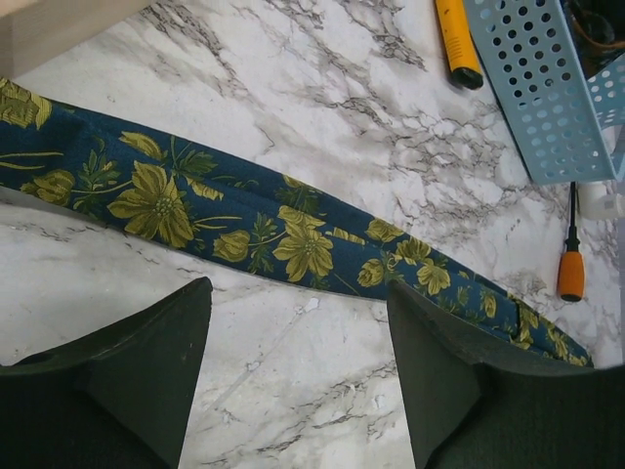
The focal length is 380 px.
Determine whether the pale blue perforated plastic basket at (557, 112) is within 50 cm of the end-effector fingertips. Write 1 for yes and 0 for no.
1
